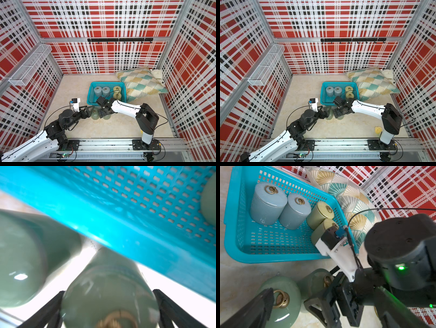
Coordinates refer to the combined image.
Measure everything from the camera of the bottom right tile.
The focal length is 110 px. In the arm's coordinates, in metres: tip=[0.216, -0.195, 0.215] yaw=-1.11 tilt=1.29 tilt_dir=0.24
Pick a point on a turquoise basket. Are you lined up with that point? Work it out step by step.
Turquoise basket: pixel (233, 206)
Where the gripper would land if lowered vertically: (276, 313)
Offset right in the picture ~ -0.118 m
Offset up in the picture ~ 0.132 m
Picture right, in the arm's axes = (cos(yaw), sin(yaw)) = (cos(-1.11), sin(-1.11)) = (0.445, -0.896)
Picture up, in the arm's axes = (-sin(yaw), cos(yaw)) = (0.896, 0.445)
Move = offset right * picture right + offset up * picture up = -0.118 * (0.445, -0.896) + 0.132 * (0.896, 0.445) = (0.066, 0.164) m
Target = tip + move = (0.216, -0.195) + (0.066, 0.164) = (0.282, -0.031) m
Length of the move = sqrt(0.066**2 + 0.164**2) = 0.177 m
Lined up (within 0.02 m)? 0.177 >= 0.02, so no
